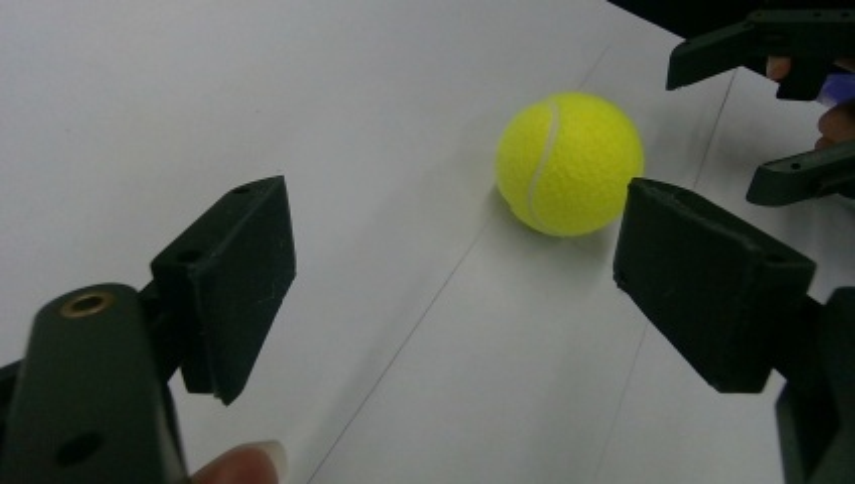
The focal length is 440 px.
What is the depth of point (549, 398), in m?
0.185
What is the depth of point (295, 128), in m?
0.233
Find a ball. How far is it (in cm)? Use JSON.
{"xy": [569, 162], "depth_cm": 18.0}
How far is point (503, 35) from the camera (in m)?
0.315
